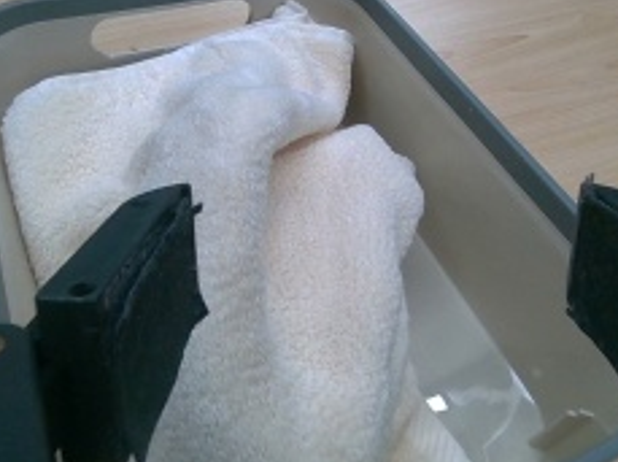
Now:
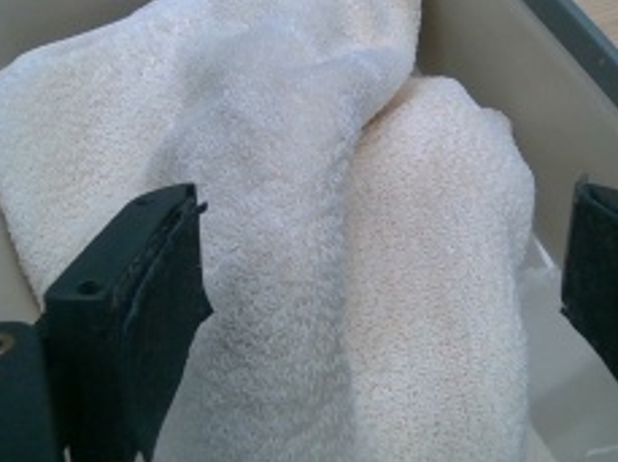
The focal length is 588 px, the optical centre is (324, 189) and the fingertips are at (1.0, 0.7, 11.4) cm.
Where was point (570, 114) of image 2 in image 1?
[464, 168]
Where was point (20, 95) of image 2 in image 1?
[39, 106]
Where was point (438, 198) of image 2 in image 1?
[345, 190]
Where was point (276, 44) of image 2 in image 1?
[234, 78]
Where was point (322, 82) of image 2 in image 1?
[262, 93]
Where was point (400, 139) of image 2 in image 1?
[322, 155]
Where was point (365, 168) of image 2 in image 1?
[293, 172]
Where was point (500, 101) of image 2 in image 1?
[409, 153]
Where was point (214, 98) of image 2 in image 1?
[183, 109]
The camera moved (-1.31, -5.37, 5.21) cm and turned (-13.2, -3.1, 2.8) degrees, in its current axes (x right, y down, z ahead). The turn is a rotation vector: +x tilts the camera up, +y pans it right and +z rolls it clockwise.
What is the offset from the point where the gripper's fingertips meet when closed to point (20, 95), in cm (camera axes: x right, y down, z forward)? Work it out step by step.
Same point in image 1: (39, 106)
Lens distortion: small
Without the rotation = (39, 106) rotated by (13.2, 3.1, -2.8) degrees = (55, -21)
Shift in y = -21 - 95 = -116 px
Pixels from centre = -21 - 189 = -210 px
Depth = (focal length * move down - pixels from centre * move ahead) / shift = (588 * (-5.37) - (-210) * 5.21) / (-116) = (-3157.56 - (-1094.1)) / (-116) = -2063.46 / (-116) = 17.8 cm
Right of the camera = (x - centre x) * depth / focal length = (20 - 324) * 17.8 / 588 = -9.2 cm
Down from the camera = (y - centre y) * depth / focal length = (95 - 189) * 17.8 / 588 = -2.8 cm
Offset = (right, down, depth) - fingertips = (-9.2, -2.8, 17.8) - (1.0, 0.7, 11.4) = (-10.2, -3.5, 6.4) cm
Is that point where the fingertips would close? no
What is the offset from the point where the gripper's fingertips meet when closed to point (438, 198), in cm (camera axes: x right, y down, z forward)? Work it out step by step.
Same point in image 1: (345, 190)
Lens distortion: small
Without the rotation = (345, 190) rotated by (13.2, 3.1, -2.8) degrees = (375, 50)
Shift in y = 50 - 198 = -148 px
Pixels from centre = 50 - 189 = -139 px
Depth = (focal length * move down - pixels from centre * move ahead) / shift = (588 * (-5.37) - (-139) * 5.21) / (-148) = (-3157.56 - (-724.19)) / (-148) = -2433.37 / (-148) = 16.4 cm
Right of the camera = (x - centre x) * depth / focal length = (438 - 324) * 16.4 / 588 = 3.2 cm
Down from the camera = (y - centre y) * depth / focal length = (198 - 189) * 16.4 / 588 = 0.3 cm
Offset = (right, down, depth) - fingertips = (3.2, 0.3, 16.4) - (1.0, 0.7, 11.4) = (2.2, -0.4, 5.0) cm
Is that point where the fingertips would close? no
